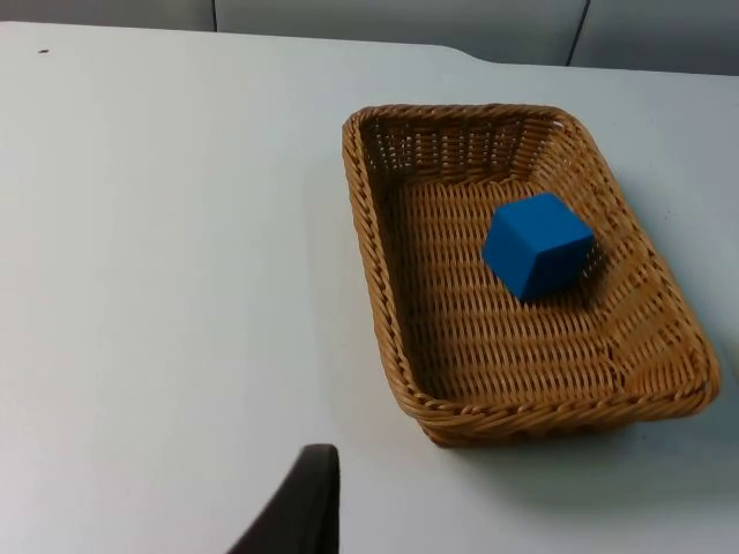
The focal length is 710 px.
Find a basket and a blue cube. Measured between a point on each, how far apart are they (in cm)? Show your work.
Basket: at (609, 352), depth ≈ 49.8 cm
Blue cube: at (537, 247), depth ≈ 48.2 cm
Offset across the image ≈ 9.0 cm
Depth offset = 49.8 − 48.2 = 1.6 cm
Total distance = √(offset across the image² + depth offset²) = √(9.0² + 1.6²) = 9.1 cm
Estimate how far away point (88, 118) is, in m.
0.639
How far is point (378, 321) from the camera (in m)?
0.433
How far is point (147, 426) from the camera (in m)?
0.440
